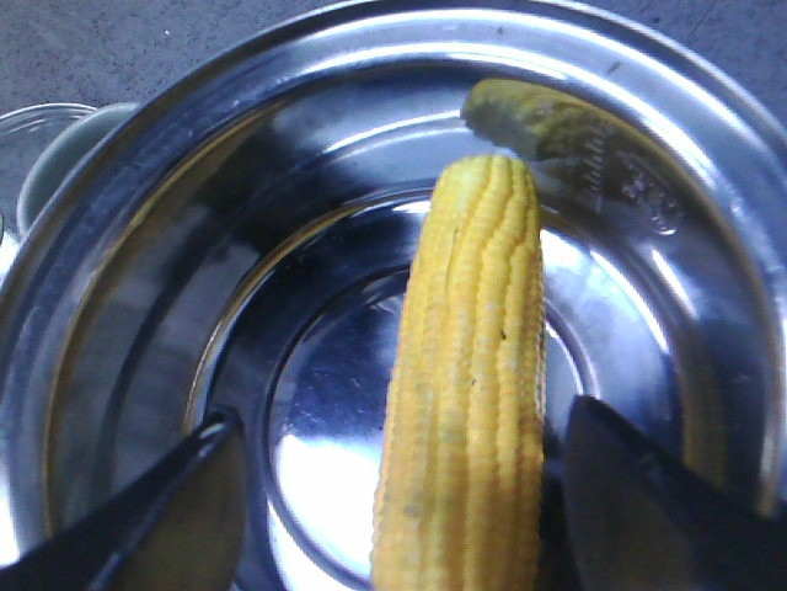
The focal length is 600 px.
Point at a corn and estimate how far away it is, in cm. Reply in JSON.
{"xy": [458, 499], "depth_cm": 14.4}
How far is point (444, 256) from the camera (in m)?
0.17
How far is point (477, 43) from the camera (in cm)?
17.3
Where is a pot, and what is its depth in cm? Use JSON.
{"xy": [219, 259], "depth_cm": 22.7}
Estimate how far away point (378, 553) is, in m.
0.15
